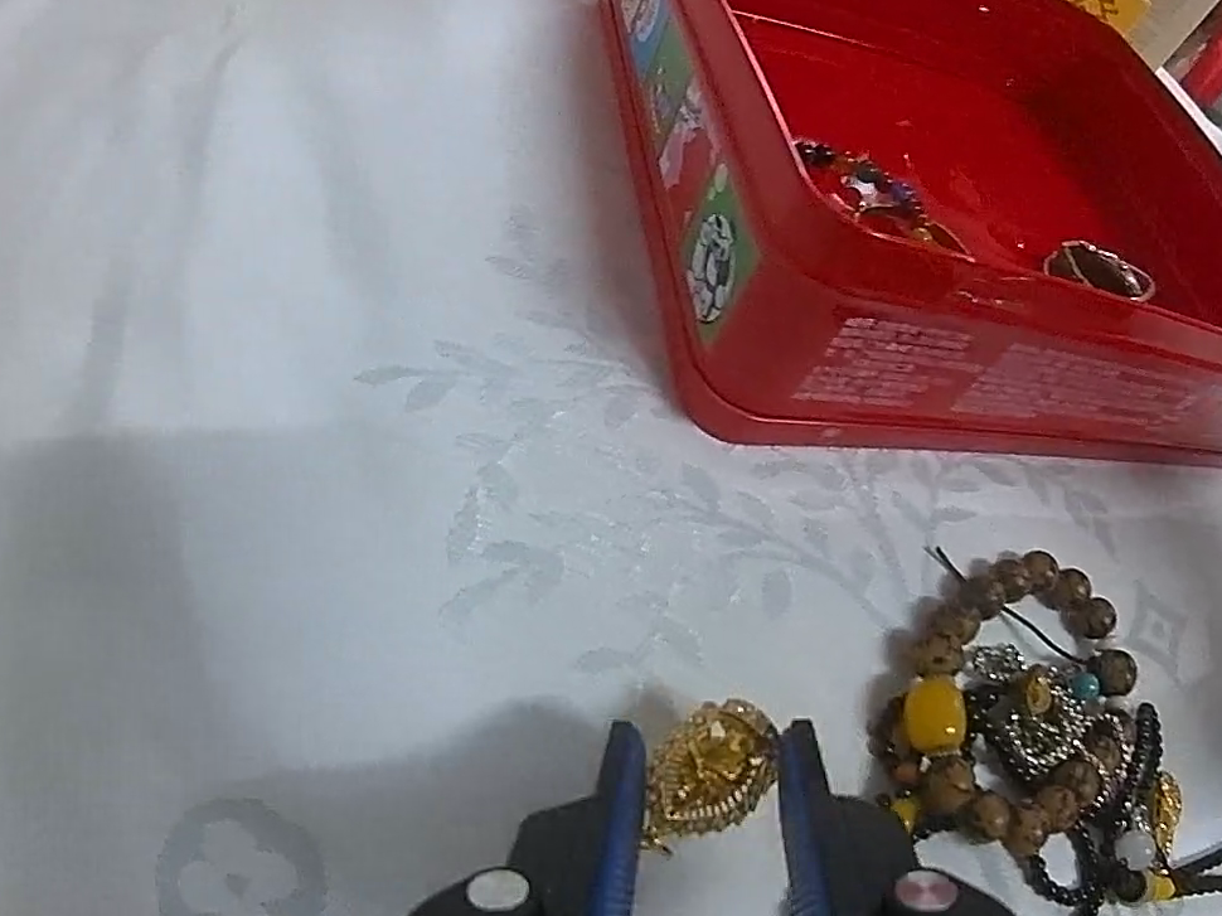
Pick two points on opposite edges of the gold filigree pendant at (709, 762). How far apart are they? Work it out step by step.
Actual size ≈ 2.3 cm
Edge pixels: (709, 702), (709, 833)
Size in pixels = 833 − 702 = 131 px
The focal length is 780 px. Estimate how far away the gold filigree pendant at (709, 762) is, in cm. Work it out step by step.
Depth = focal length × actual size / size in pixels = 780 × 2.3 / 131 = 13.7 cm
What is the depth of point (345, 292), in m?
0.16
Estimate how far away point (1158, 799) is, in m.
0.18
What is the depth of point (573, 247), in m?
0.19
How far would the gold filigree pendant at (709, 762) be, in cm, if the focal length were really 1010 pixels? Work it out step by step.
Depth = focal length × actual size / size in pixels = 1010 × 2.3 / 131 = 17.7 cm
